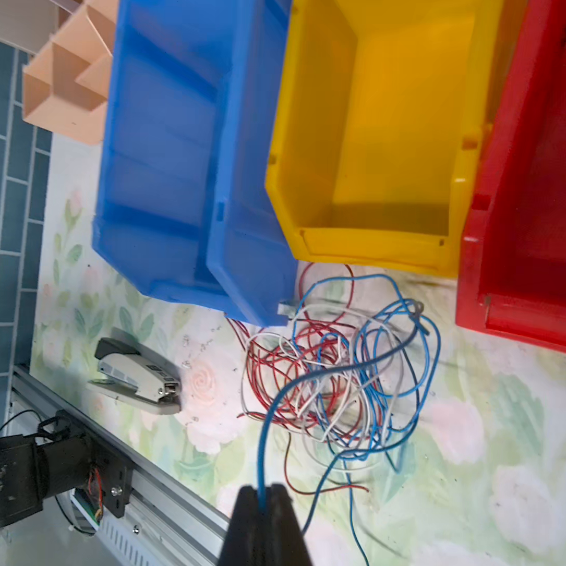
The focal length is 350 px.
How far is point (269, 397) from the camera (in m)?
0.317
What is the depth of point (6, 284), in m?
0.643
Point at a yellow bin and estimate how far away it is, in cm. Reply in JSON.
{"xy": [370, 247], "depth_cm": 22.9}
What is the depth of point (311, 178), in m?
0.257
